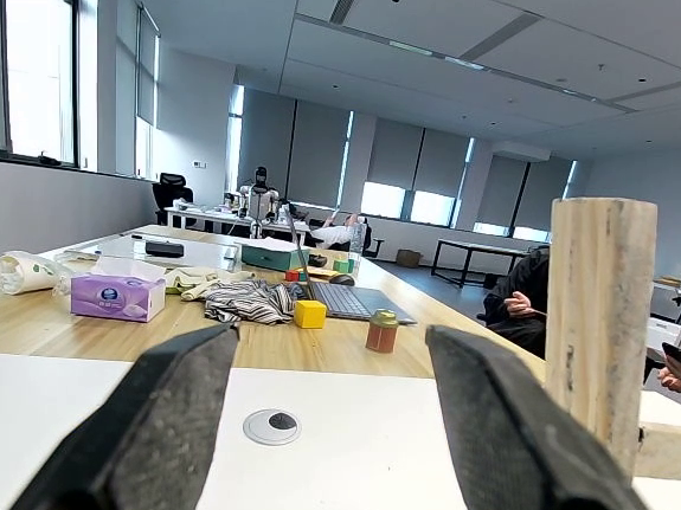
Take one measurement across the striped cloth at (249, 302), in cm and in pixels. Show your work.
True span ≈ 17.2 cm
Edges: (205, 302), (294, 302)
Apparent span = 294 - 205 = 89 px
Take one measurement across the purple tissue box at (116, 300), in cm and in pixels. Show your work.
True span ≈ 6.8 cm
Edges: (116, 318), (118, 277)
Apparent span = √((118 - 116)² + (318 - 277)²) = 41 px
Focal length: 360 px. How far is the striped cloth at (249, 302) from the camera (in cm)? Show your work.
Depth = focal length · true span / apparent span = 360 · 17.2 / 89 = 69.6 cm
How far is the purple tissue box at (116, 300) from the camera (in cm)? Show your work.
Depth = focal length · true span / apparent span = 360 · 6.8 / 41 = 59.7 cm
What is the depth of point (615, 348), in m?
0.15
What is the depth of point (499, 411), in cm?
6.3
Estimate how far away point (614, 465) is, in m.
0.05
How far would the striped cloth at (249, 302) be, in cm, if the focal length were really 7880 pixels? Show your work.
Depth = focal length · true span / apparent span = 7880 · 17.2 / 89 = 1522.9 cm
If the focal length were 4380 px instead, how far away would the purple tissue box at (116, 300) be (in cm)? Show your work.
Depth = focal length · true span / apparent span = 4380 · 6.8 / 41 = 726.4 cm
